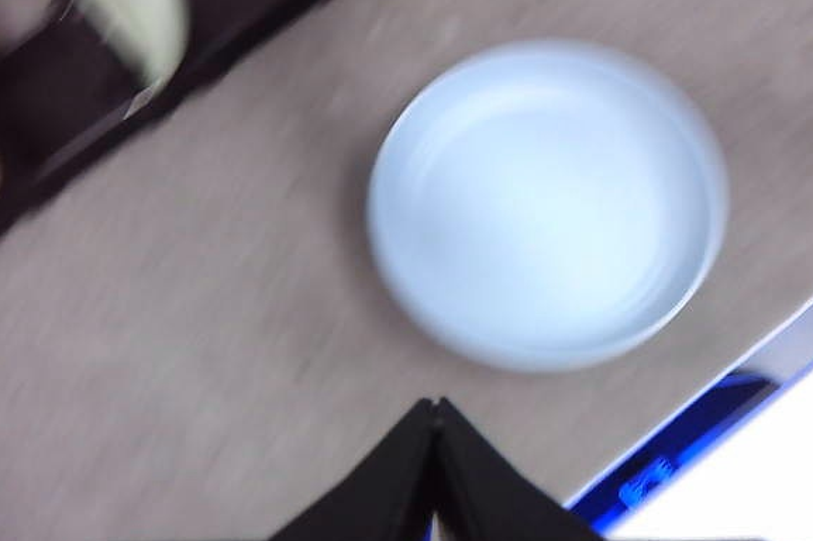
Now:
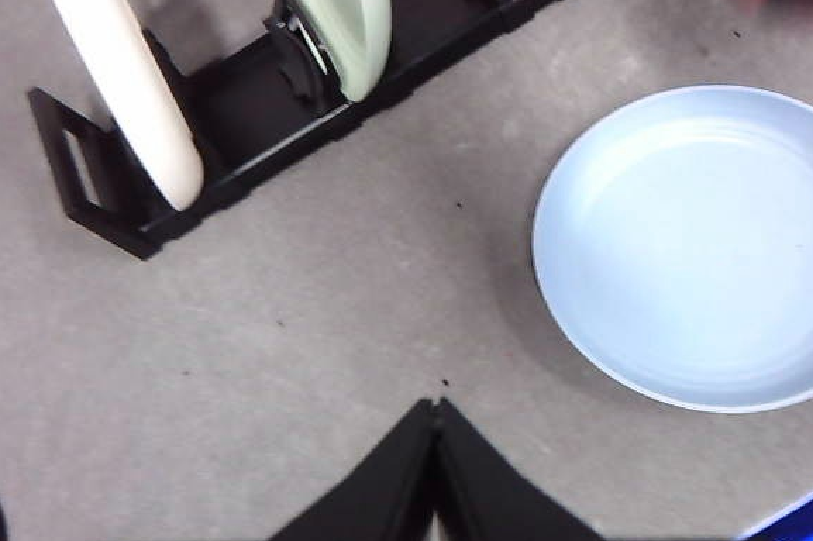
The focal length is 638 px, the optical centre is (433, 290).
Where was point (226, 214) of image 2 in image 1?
[36, 222]
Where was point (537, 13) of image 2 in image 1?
out of view
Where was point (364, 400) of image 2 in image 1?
[215, 408]
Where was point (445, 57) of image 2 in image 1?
[259, 31]
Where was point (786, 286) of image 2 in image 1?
[615, 234]
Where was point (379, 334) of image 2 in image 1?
[223, 335]
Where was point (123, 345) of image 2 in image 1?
out of view
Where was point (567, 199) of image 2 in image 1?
[401, 171]
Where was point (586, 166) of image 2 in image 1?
[417, 136]
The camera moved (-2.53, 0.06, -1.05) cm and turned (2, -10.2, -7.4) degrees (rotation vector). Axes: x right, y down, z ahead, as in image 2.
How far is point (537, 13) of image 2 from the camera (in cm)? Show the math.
Match in image 1: out of view, so can't triangulate
Estimated depth ≈ 47.2 cm
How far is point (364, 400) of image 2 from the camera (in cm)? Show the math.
Match in image 1: (215, 408)
Lens distortion: small
Without the rotation = (215, 408) rotated by (-2, 10.2, 7.4) degrees = (321, 404)
Shift in x = 321 - 364 = -43 px
Pixels from centre = 321 - 433 = -112 px
Depth = (focal length × move right - pixels from centre × move ahead) / shift = (638 × (-2.53) - (-112) × (-1.05)) / (-43) = (-1614.14 - 117.6) / (-43) = -1731.74 / (-43) = 40.3 cm
